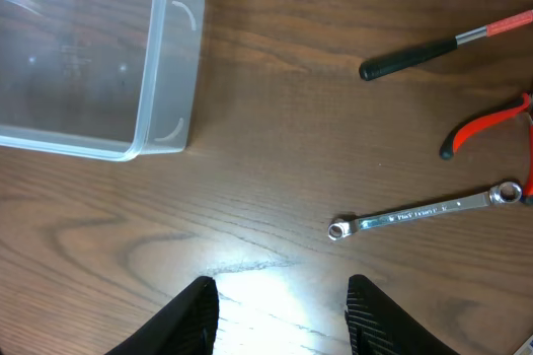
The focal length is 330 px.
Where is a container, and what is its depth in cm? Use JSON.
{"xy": [75, 67], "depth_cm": 36.4}
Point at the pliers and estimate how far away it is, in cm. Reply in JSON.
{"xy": [530, 104], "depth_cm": 27.0}
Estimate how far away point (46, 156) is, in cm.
37.7
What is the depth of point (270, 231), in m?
0.324
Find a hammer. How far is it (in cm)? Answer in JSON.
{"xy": [384, 65], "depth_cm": 29.2}
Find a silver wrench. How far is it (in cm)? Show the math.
Position in the image: (506, 193)
Endpoints: (329, 230), (521, 190)
Size in pixels = sqrt((521 - 329)**2 + (230 - 190)**2) = 196 px
True size ~ 16.5 cm
Depth = focal length * true size / size in pixels = 330 * 16.5 / 196 = 27.8 cm
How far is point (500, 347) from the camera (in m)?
0.284
